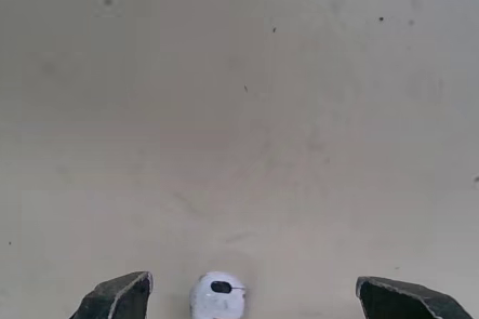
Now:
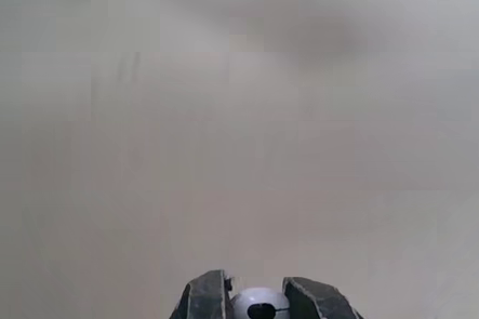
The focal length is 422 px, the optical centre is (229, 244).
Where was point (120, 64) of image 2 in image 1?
out of view
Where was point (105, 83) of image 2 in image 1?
out of view
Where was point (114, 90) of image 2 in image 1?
out of view
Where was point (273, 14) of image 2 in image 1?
out of view
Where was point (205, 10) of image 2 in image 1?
out of view
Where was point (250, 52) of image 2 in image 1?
out of view
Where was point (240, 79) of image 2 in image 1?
out of view
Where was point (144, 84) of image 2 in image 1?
out of view
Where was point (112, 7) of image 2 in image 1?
out of view
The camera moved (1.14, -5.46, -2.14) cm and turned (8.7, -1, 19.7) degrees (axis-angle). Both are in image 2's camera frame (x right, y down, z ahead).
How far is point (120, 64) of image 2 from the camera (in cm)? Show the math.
Same point in image 1: out of view, so can't triangulate
Estimated depth ≈ 16.4 cm
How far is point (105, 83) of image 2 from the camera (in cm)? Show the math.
Same point in image 1: out of view, so can't triangulate
Estimated depth ≈ 16.2 cm
